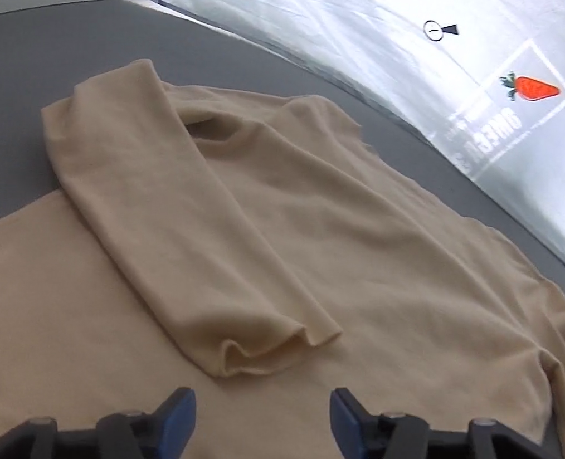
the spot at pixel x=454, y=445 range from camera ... 7.9 cm
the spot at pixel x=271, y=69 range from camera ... 55.4 cm
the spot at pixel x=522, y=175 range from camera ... 48.1 cm
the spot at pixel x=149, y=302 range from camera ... 20.0 cm
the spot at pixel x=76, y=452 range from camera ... 7.4 cm
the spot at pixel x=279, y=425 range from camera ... 18.0 cm
